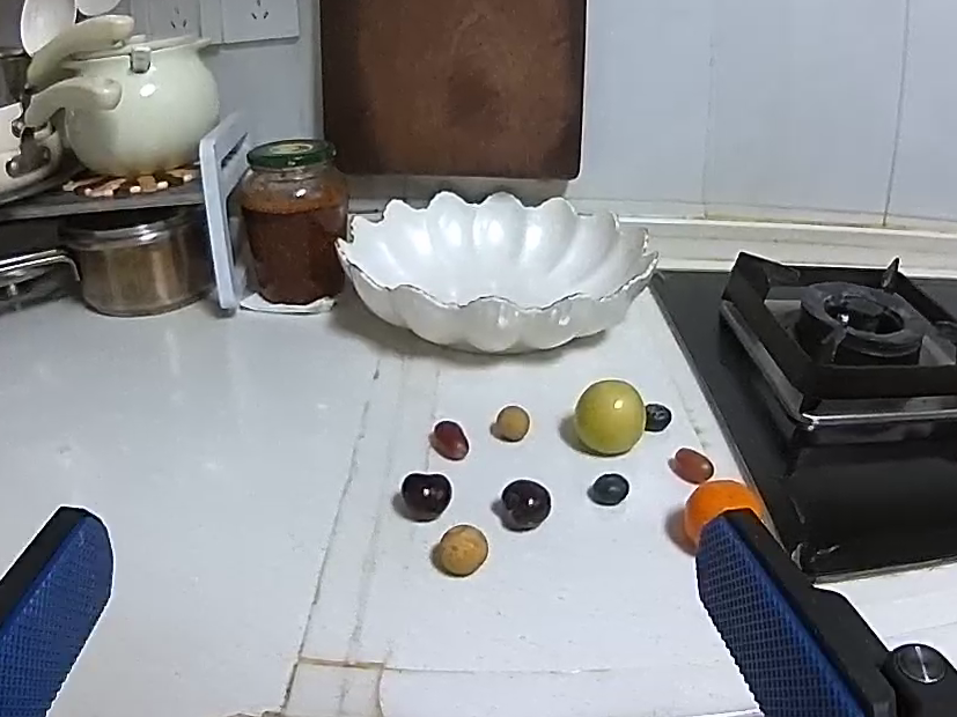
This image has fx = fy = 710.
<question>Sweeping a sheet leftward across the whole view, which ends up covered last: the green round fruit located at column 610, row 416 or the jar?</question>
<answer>the jar</answer>
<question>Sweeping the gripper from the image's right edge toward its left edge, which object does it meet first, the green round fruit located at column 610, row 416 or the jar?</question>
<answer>the green round fruit</answer>
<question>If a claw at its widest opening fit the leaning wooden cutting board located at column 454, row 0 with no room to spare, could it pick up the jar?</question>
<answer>yes</answer>
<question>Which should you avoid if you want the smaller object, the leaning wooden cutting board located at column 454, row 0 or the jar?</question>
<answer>the leaning wooden cutting board</answer>
